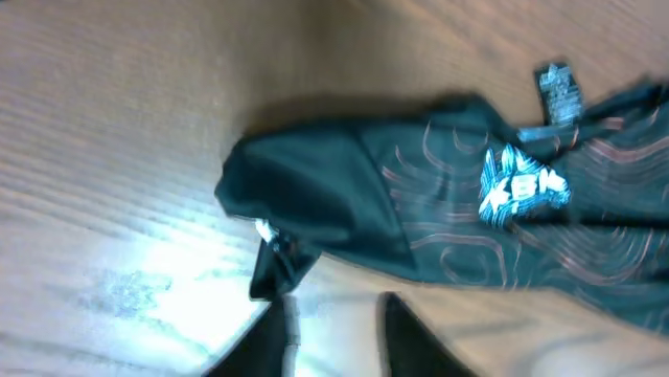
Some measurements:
Along the approach vector, what's the offset from the TCP to the dark cloth at column 361, row 183? Tell me briefly.
Answer: It's 13.2 cm.
Is the dark cloth at column 361, row 183 left or right of the gripper, and by how much? Tell me briefly.
Answer: It comes to 1.6 cm right.
